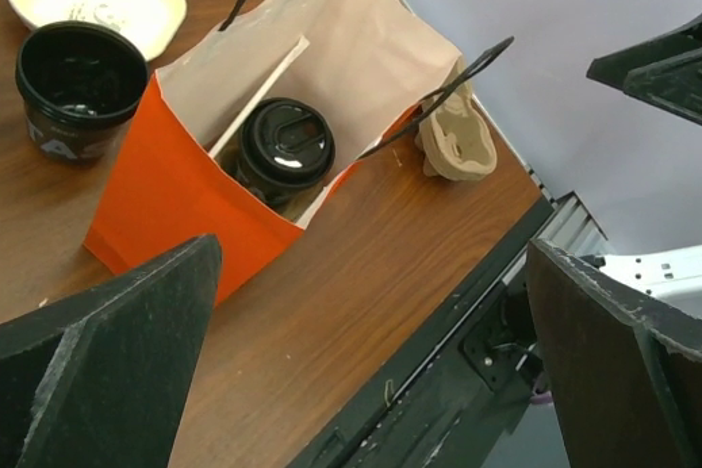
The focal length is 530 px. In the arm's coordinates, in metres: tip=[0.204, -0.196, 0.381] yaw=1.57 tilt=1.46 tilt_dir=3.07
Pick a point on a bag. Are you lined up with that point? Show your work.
Bag: at (373, 60)
Where the gripper would land if lowered straight down: (129, 417)
Offset right in the image ~ 0.090 m
Offset up in the image ~ 0.255 m
Image right, in the arm's axes = (cos(yaw), sin(yaw)) = (cos(1.57), sin(1.57)) = (0.001, 1.000)
Image up, in the arm's axes = (-sin(yaw), cos(yaw)) = (-1.000, 0.001)
Move = offset right * image right + offset up * image up = 0.090 * (0.001, 1.000) + 0.255 * (-1.000, 0.001) = (-0.255, 0.090) m
Goal = tip + move = (0.204, -0.196) + (-0.255, 0.090) = (-0.051, -0.106) m
Distance to move = sqrt((-0.255)**2 + 0.090**2) = 0.270 m
Lined up (within 0.02 m)? 0.270 >= 0.02, so no
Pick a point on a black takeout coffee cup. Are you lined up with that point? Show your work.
Black takeout coffee cup: at (80, 72)
Where the gripper would land if lowered straight down: (129, 417)
Offset right in the image ~ -0.116 m
Offset up in the image ~ 0.246 m
Image right, in the arm's axes = (cos(yaw), sin(yaw)) = (cos(1.57), sin(1.57)) = (0.001, 1.000)
Image up, in the arm's axes = (-sin(yaw), cos(yaw)) = (-1.000, 0.001)
Move = offset right * image right + offset up * image up = -0.116 * (0.001, 1.000) + 0.246 * (-1.000, 0.001) = (-0.246, -0.116) m
Goal = tip + move = (0.204, -0.196) + (-0.246, -0.116) = (-0.042, -0.312) m
Distance to move = sqrt((-0.246)**2 + (-0.116)**2) = 0.272 m
Lined up (within 0.02 m)? 0.272 >= 0.02, so no
